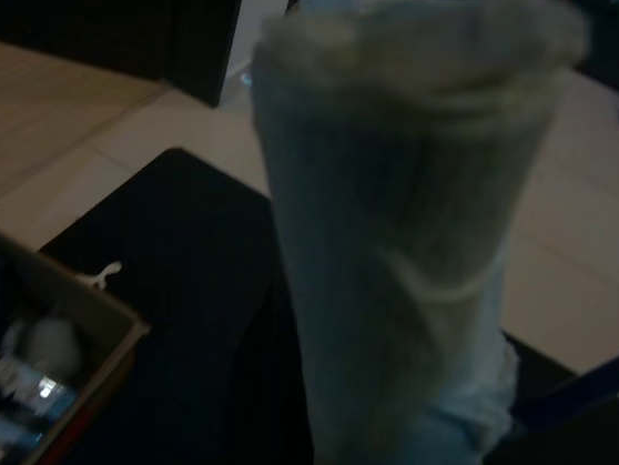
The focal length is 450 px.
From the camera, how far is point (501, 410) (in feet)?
0.259

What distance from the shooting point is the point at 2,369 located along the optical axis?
0.623 metres

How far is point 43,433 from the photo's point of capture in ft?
2.099

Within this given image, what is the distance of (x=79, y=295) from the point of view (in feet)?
2.317

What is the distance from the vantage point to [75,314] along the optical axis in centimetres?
75.0

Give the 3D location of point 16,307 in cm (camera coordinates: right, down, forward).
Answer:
(-49.8, 12.8, 75.7)

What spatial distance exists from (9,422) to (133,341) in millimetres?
197

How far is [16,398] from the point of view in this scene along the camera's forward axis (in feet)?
2.060

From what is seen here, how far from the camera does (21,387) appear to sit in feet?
2.077

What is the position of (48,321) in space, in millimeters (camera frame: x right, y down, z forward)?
(-432, 147, 739)

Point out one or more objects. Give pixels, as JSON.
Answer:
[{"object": "pale brush", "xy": [408, 265]}]

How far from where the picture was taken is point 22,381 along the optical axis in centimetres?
63.6
